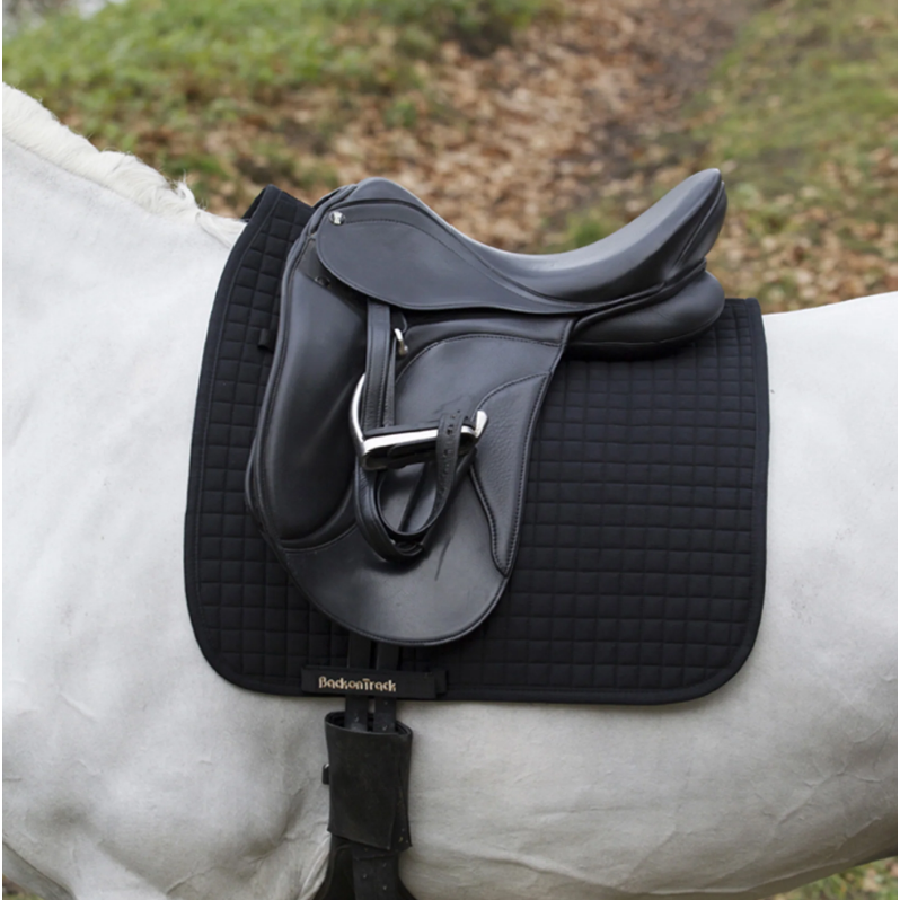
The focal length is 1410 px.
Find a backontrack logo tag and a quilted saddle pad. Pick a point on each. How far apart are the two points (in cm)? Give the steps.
Backontrack logo tag: at (356, 685), depth: about 160.4 cm
Quilted saddle pad: at (582, 539), depth: about 159.2 cm
Gap across the image: about 30.6 cm
Depth gap = 160.4 - 159.2 = 1.2 cm
Total distance = sqrt(gap across the image^2 + depth gap^2) = sqrt(30.6^2 + 1.2^2) = 30.6 cm
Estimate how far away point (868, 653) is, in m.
1.568
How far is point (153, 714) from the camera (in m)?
1.597
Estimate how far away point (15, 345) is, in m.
1.703
